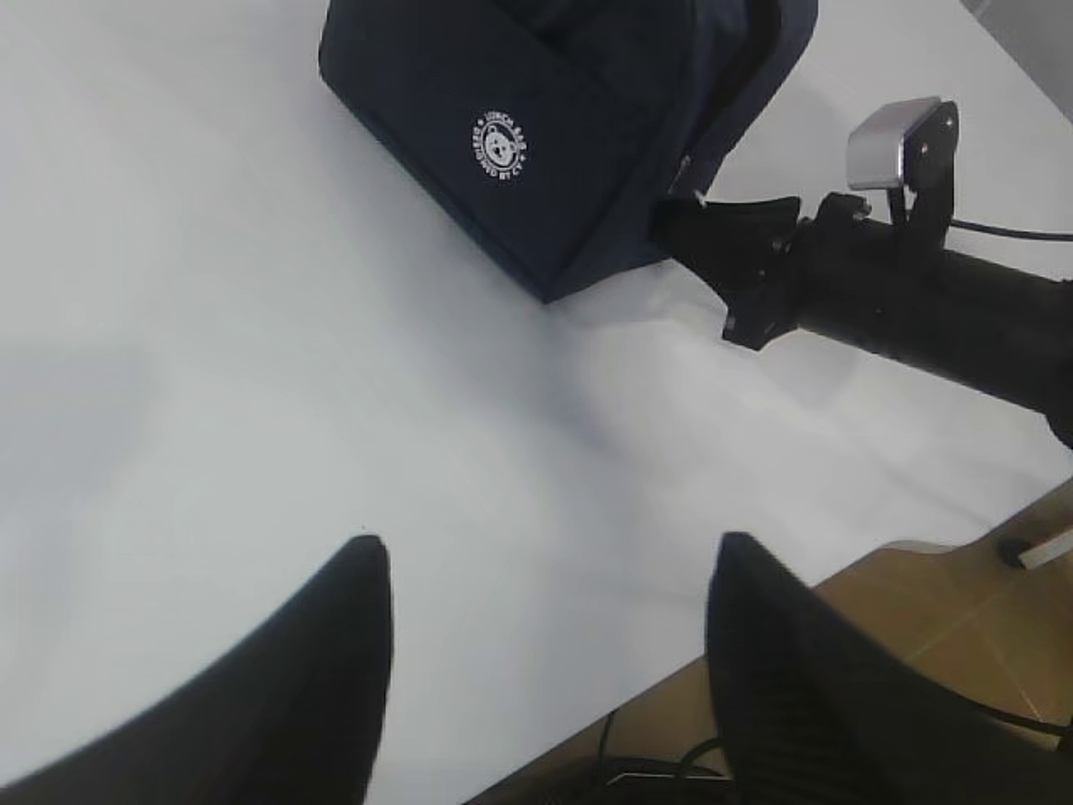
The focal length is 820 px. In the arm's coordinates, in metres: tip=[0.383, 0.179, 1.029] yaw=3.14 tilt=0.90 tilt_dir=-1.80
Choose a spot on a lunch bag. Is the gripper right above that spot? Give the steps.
Lunch bag: at (502, 101)
Going straight down, the gripper lands at: (362, 747)
Offset right in the image: about 0.025 m
Offset up in the image: about 0.274 m
Image right, in the arm's axes = (cos(yaw), sin(yaw)) = (cos(3.14), sin(3.14)) = (-1.000, 0.002)
Image up, in the arm's axes = (-sin(yaw), cos(yaw)) = (-0.002, -1.000)
Move = offset right * image right + offset up * image up = 0.025 * (-1.000, 0.002) + 0.274 * (-0.002, -1.000) = (-0.026, -0.274) m
New position = tip + move = (0.383, 0.179) + (-0.026, -0.274) = (0.357, -0.095) m
Length of the move = sqrt((-0.026)^2 + (-0.274)^2) = 0.275 m
Lined up (within 0.02 m)? 0.275 >= 0.02, so no
